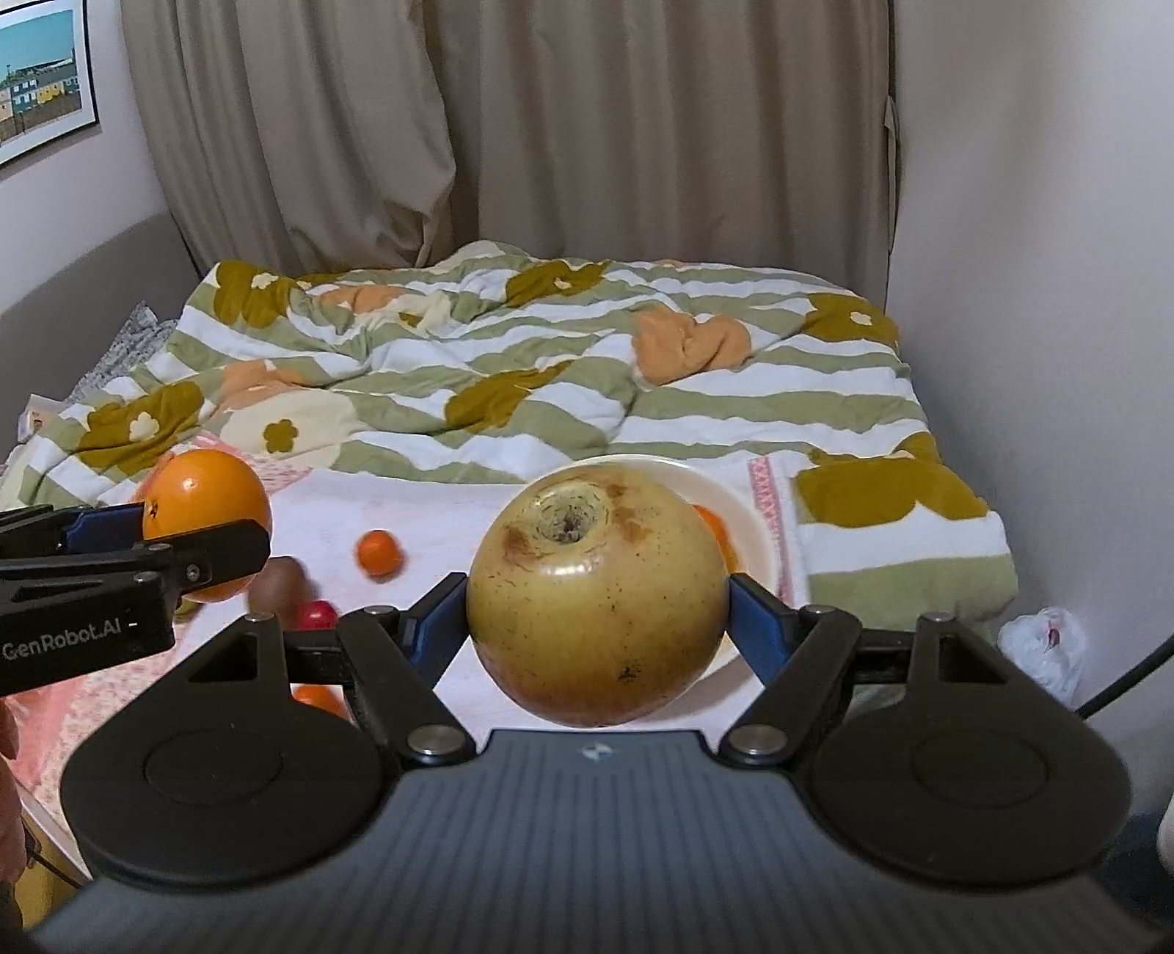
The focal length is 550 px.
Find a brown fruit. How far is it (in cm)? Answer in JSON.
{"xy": [276, 583], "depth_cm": 34.7}
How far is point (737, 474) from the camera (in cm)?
46.3
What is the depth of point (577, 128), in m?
1.223
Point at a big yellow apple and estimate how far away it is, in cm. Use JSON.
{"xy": [599, 599], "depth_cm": 10.6}
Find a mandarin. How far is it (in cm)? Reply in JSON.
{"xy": [380, 551], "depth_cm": 38.2}
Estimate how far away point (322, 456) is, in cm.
81.8
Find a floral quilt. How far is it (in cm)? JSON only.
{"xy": [513, 366], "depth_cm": 96.8}
